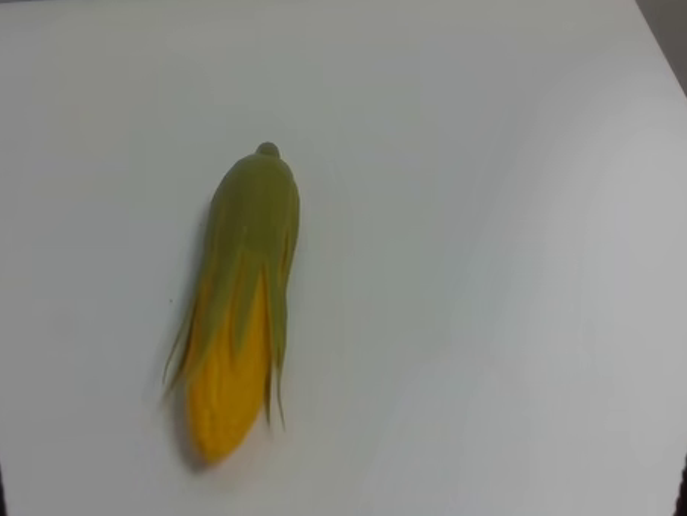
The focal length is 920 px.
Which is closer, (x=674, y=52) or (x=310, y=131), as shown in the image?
(x=310, y=131)

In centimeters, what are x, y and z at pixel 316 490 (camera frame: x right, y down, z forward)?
(-1.3, 10.8, 42.5)

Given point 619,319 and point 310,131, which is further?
point 310,131

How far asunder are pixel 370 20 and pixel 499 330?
283 millimetres

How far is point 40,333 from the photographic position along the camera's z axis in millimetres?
484

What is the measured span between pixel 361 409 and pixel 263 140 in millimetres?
206

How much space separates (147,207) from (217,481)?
0.613 feet

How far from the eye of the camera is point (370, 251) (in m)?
0.52

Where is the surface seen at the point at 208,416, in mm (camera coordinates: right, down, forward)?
(-60, 71, 411)

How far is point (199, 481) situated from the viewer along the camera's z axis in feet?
1.40

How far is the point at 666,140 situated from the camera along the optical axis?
58.1 cm

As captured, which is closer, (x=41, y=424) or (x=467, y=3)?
(x=41, y=424)

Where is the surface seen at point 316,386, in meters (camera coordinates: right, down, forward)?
(-0.014, 0.064, 0.462)

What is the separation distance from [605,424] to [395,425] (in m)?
0.10

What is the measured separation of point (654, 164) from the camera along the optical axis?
567 mm

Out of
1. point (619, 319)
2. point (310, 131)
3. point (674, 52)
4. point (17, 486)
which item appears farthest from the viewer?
point (674, 52)

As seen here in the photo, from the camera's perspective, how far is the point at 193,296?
50.0cm

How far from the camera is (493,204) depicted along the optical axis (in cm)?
54.6

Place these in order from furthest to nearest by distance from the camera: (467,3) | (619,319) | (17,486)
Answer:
(467,3)
(619,319)
(17,486)

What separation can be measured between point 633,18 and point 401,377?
35.0cm

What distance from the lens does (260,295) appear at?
0.45 m

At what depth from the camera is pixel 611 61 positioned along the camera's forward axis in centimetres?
63.4

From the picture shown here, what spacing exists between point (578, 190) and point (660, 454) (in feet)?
0.58
